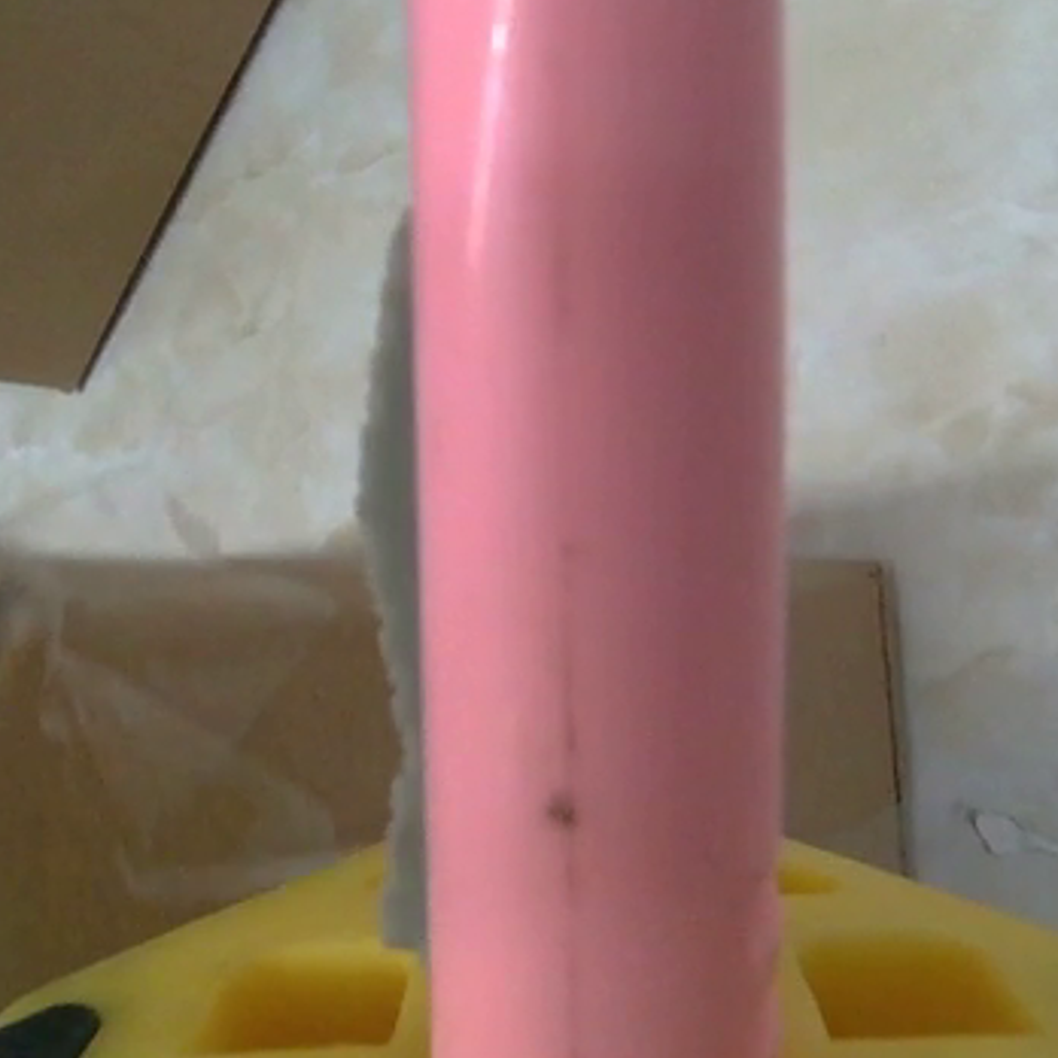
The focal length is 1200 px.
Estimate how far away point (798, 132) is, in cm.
23.3
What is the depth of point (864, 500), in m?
0.217
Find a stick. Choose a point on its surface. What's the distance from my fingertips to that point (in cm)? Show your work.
Where the fingertips would meet: pixel (586, 878), depth ≈ 9.3 cm
Stick: pixel (594, 293), depth ≈ 4.6 cm
Forward = object depth - fingertip depth = 4.6 - 9.3 = -4.7 cm
Right of the fingertips ≈ 0.0 cm
Down from the fingertips ≈ -4.0 cm
Straight-line distance = √(forward² + right² + down²) = √((-4.7)² + 0.0² + (-4.0)²) = 6.2 cm
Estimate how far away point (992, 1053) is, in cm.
6.1
